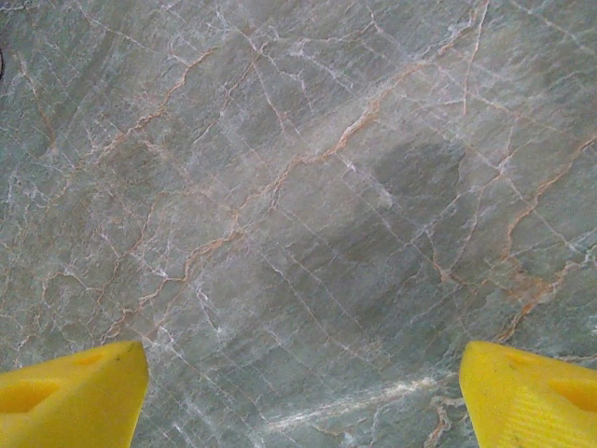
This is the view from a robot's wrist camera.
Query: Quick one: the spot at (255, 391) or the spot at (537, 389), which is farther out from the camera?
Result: The spot at (255, 391).
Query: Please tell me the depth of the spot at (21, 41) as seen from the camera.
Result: Looks like 150 millimetres.
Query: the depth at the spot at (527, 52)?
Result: The spot at (527, 52) sits about 100 millimetres away.
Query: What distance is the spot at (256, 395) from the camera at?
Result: Somewhere near 135 millimetres.
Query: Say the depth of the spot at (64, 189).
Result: About 152 millimetres from the camera.
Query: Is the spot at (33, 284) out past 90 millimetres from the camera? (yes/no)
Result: Yes.
